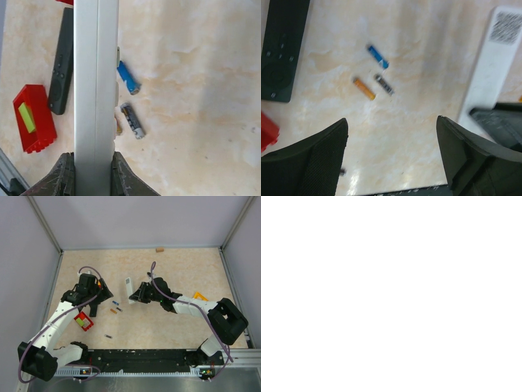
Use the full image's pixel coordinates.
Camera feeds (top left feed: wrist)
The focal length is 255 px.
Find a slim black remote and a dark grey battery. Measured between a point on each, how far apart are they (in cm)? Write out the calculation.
Slim black remote: at (60, 68), depth ≈ 36.7 cm
Dark grey battery: at (132, 120), depth ≈ 27.4 cm
Offset in the image plane ≈ 12.0 cm
Depth offset = 36.7 - 27.4 = 9.3 cm
Total distance = sqrt(offset in the image plane^2 + depth offset^2) = sqrt(12.0^2 + 9.3^2) = 15.2 cm
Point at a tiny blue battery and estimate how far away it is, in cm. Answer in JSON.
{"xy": [129, 77], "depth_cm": 27.4}
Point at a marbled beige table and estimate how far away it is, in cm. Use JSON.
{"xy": [233, 96], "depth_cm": 20.1}
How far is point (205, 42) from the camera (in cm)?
21.5
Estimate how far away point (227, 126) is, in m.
0.205
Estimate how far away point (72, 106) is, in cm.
37.0
